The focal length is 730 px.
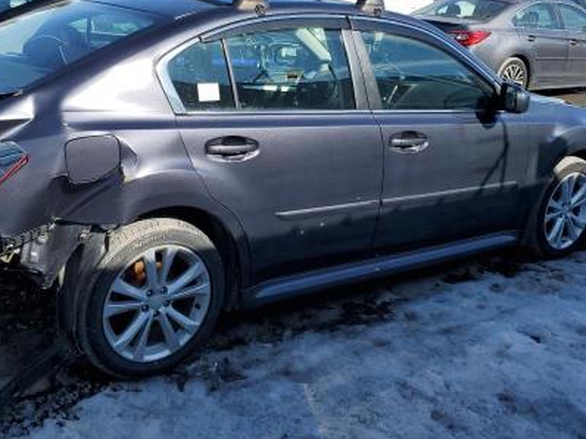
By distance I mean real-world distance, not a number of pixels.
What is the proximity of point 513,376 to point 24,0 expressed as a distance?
5.51m

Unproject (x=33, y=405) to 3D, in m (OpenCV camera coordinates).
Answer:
(-1.06, 0.76, 2.95)

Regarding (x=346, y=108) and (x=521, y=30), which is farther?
(x=521, y=30)

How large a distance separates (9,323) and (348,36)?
2229 mm

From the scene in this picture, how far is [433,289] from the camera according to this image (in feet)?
14.5

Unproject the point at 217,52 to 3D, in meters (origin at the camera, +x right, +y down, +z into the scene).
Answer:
(-0.35, -0.77, 3.31)

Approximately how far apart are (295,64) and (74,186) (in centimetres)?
132

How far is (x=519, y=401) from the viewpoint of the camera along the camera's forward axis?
3.37 meters

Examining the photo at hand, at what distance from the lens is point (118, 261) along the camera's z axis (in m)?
2.99

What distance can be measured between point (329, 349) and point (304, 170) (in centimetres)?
88

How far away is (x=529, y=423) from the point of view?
3223mm

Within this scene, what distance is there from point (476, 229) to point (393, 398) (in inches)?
59.7

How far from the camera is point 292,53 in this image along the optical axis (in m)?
3.59

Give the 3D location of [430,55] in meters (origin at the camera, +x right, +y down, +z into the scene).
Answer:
(0.78, -0.94, 4.18)

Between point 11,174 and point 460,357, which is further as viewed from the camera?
point 460,357

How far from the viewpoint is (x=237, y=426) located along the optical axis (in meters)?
2.98

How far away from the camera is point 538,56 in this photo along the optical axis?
10291mm

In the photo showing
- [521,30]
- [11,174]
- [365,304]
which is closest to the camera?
[11,174]

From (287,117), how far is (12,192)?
1341 mm

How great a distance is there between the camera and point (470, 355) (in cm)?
369

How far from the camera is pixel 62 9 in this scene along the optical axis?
3.87m

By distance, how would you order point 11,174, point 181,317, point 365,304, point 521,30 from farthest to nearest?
point 521,30 > point 365,304 > point 181,317 > point 11,174
